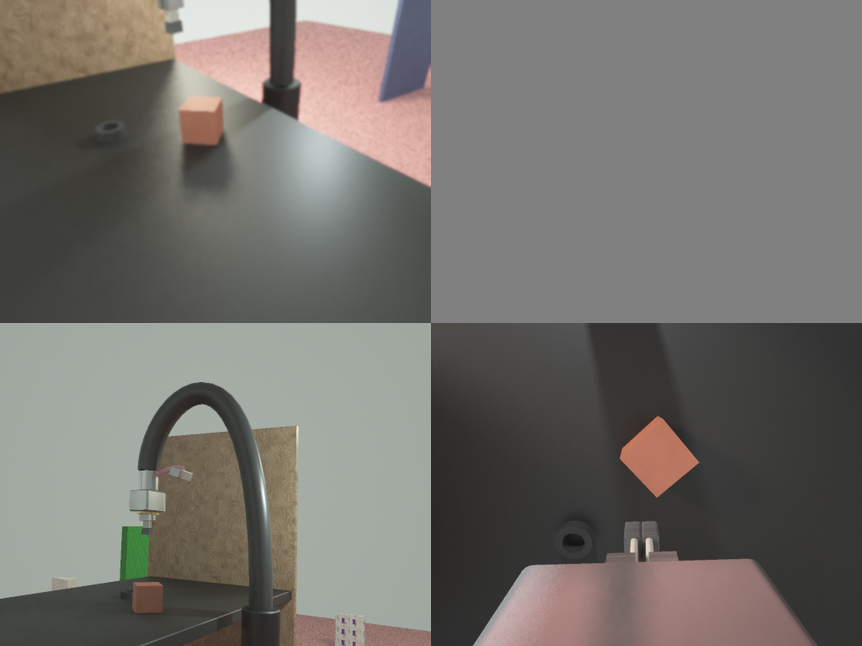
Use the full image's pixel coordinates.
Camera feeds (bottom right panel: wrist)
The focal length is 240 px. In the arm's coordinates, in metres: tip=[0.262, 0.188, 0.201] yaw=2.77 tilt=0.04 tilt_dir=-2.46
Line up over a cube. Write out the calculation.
Cube: pixel (658, 457)
Where the gripper would land: (637, 466)
Gap right in the image ~ 0.022 m
Gap up in the image ~ 0.026 m
Image right, in the arm's axes = (cos(yaw), sin(yaw)) = (cos(2.77), sin(2.77)) = (-0.932, 0.363)
Image up, in the arm's axes = (-sin(yaw), cos(yaw)) = (-0.363, -0.932)
Move = gap right * image right + gap up * image up = 0.022 * (-0.932, 0.363) + 0.026 * (-0.363, -0.932) = (-0.030, -0.016) m
New position = tip + move = (0.262, 0.188) + (-0.030, -0.016) = (0.232, 0.172) m
Length of the move = sqrt((-0.030)**2 + (-0.016)**2) = 0.034 m
Lined up to begin with (within 0.02 m)? 0.034 >= 0.02, so no
